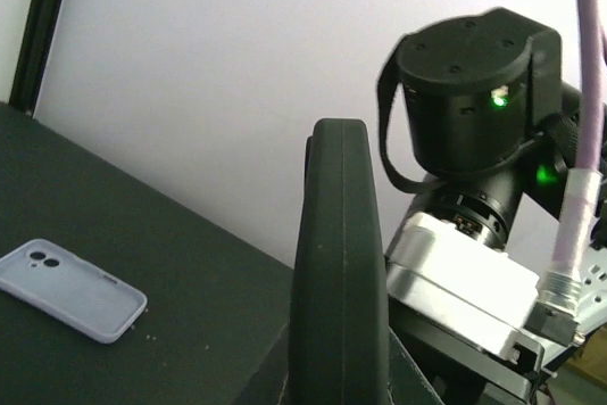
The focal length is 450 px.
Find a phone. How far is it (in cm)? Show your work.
Location: (40, 273)
Edge pixels: (5, 254), (132, 322)
Span in pixels = √((132 - 5)² + (322 - 254)²) = 144 px
Physical span ≈ 15.5 cm
Distance = focal length × physical span / span in pixels = 450 × 15.5 / 144 = 48.4 cm
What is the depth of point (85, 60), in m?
0.732
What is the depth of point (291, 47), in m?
0.670
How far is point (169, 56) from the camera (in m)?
0.704
